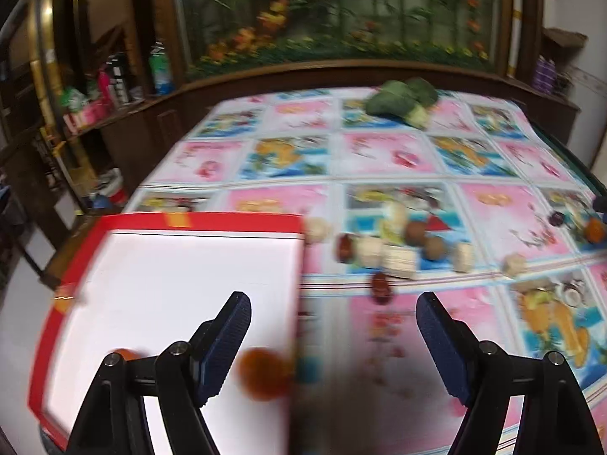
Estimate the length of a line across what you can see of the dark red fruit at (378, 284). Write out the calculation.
Actual span ≈ 2.7 cm
Edge pixels: (375, 272), (385, 305)
Span in the image = √((385 - 375)² + (305 - 272)²) = 34 px
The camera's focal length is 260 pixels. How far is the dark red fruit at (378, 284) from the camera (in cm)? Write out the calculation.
Distance = focal length · actual span / span in the image = 260 · 2.7 / 34 = 20.6 cm
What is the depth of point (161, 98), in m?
1.02
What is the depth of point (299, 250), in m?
0.22
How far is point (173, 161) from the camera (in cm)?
36.2
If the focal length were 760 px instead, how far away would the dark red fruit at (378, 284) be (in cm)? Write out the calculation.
Distance = focal length · actual span / span in the image = 760 · 2.7 / 34 = 60.4 cm
